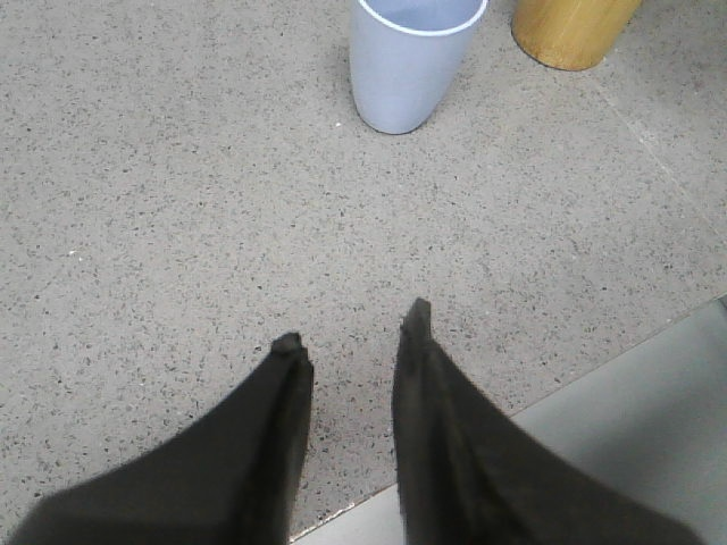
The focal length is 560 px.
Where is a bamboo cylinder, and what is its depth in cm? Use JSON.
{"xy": [566, 34], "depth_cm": 41.7}
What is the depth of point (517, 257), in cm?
36.7
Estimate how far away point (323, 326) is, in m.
0.332
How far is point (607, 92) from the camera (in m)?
0.441
